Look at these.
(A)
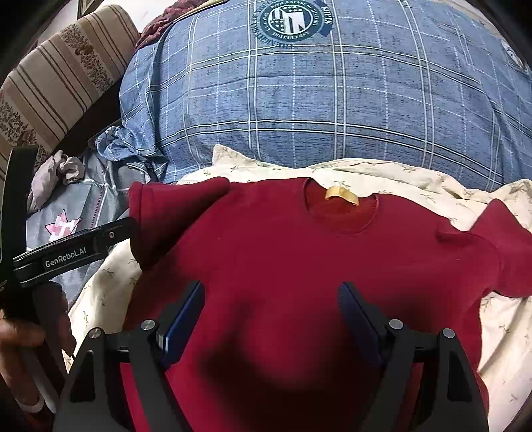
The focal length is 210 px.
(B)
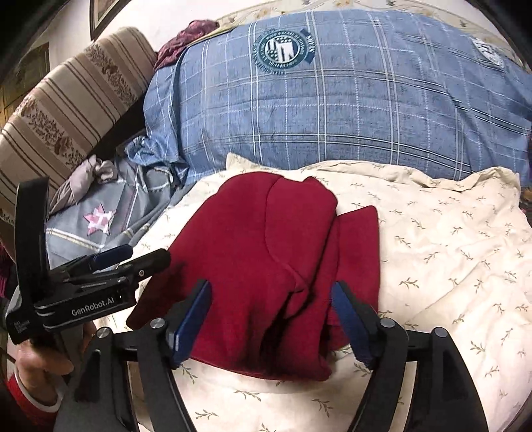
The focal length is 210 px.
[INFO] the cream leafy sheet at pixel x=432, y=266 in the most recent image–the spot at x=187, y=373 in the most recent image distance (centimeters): 28.6
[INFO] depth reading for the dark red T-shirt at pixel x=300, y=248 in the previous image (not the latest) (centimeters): 18.5
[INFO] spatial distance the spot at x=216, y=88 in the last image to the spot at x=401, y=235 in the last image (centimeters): 52.0
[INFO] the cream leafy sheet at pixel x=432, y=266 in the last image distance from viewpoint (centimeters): 17.8
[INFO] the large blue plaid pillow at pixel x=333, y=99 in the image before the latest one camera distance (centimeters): 27.0
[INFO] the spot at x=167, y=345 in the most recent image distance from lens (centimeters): 6.3
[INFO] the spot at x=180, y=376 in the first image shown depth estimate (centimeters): 11.1
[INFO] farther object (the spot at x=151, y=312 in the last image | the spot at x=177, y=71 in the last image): spot at x=177, y=71 in the last image
